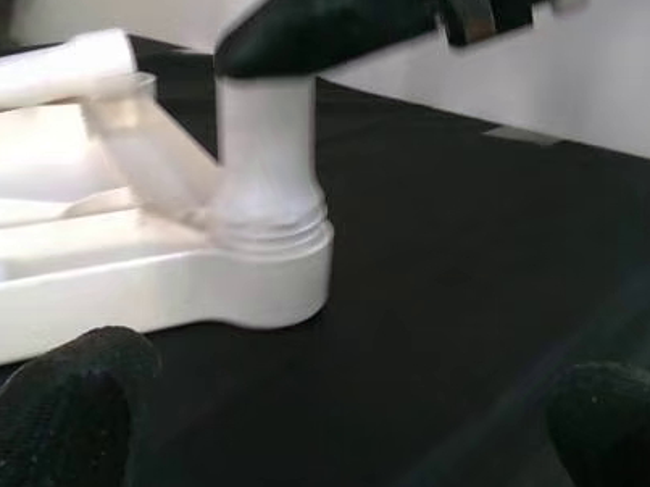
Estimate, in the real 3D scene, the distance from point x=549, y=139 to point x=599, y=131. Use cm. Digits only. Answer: 3.8
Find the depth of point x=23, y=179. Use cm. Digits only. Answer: 38.8
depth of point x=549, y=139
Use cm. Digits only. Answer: 53.6
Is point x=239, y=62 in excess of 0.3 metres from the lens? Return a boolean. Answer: false
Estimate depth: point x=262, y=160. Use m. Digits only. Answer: 0.241
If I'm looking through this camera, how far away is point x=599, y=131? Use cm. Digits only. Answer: 51.8
